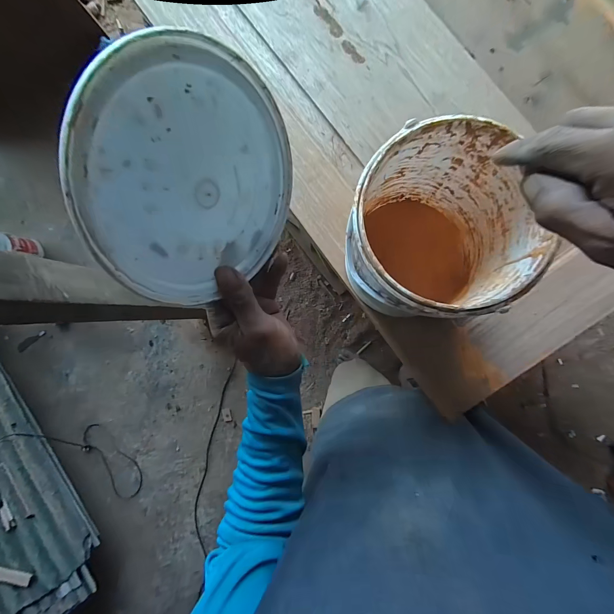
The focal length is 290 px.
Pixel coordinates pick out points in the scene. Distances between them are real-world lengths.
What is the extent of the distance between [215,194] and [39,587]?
2043 millimetres

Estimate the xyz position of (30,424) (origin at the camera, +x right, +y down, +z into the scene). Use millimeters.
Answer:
(-1338, 567, 1395)

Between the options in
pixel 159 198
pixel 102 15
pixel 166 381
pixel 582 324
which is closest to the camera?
pixel 159 198

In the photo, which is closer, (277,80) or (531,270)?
(531,270)

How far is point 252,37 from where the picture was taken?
1.657ft

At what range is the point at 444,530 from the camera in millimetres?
224

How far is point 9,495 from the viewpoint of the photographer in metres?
1.292

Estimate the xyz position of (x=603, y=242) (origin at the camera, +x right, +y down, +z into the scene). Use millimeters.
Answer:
(162, -35, 158)

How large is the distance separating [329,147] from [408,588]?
0.537 m

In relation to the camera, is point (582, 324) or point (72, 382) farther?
point (72, 382)

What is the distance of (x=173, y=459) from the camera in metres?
1.476

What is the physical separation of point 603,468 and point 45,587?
241.0cm

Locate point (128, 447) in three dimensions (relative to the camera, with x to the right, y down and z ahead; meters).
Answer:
(-0.925, 0.729, 1.495)

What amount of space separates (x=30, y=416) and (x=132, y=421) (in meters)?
0.469

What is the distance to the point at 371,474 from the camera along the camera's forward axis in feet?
1.072

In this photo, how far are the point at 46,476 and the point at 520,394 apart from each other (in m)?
2.213

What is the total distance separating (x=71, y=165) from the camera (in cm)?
14.7

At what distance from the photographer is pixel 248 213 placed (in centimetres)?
26.5

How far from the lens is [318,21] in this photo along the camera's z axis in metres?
0.489

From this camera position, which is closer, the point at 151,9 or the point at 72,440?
the point at 151,9

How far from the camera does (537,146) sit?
17.9 centimetres

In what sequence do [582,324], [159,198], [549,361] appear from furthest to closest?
[549,361] > [582,324] > [159,198]

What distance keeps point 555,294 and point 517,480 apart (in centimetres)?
28.0
